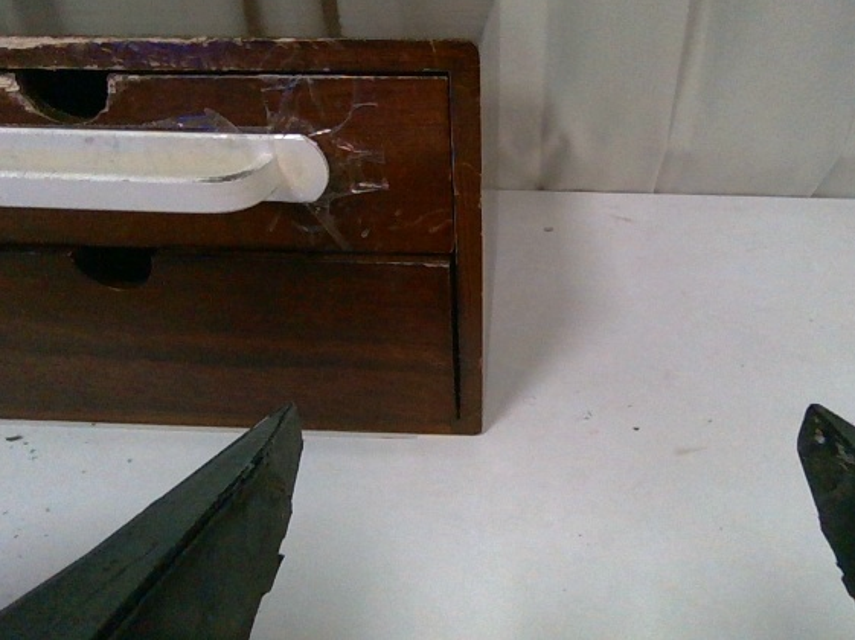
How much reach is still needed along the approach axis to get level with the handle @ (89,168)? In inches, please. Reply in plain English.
About 6.4 inches along the axis.
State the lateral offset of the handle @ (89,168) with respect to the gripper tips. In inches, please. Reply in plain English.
About 6.8 inches to the left.
